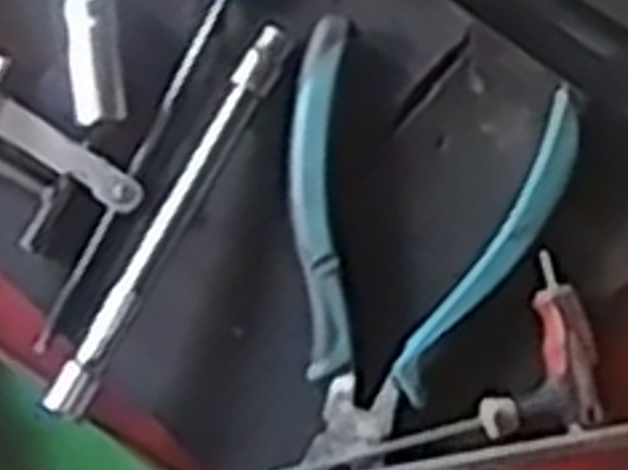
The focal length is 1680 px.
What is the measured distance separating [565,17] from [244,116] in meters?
0.290

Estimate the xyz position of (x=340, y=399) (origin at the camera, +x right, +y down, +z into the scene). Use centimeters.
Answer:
(1.0, 6.0, 61.4)

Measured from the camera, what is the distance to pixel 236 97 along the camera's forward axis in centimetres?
63.3

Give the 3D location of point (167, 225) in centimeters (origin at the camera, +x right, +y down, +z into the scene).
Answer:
(-5.4, -0.4, 62.3)

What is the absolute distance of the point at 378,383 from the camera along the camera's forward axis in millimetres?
615

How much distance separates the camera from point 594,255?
62.4 centimetres

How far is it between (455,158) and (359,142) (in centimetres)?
3.8

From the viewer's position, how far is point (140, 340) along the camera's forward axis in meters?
0.613

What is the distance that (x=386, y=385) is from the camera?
24.15 inches

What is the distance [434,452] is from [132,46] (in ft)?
0.660

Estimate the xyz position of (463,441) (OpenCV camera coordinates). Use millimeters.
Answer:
(54, 75, 610)

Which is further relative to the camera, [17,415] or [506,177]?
[17,415]

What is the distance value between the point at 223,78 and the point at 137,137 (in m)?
0.040

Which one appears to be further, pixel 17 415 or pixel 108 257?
pixel 17 415

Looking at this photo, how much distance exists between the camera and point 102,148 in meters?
0.648

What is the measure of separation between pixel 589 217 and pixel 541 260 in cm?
2.6

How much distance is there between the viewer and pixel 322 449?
60.9 cm

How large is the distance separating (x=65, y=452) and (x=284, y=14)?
0.836 feet

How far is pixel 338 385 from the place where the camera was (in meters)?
0.615

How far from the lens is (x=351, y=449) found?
1.996 ft
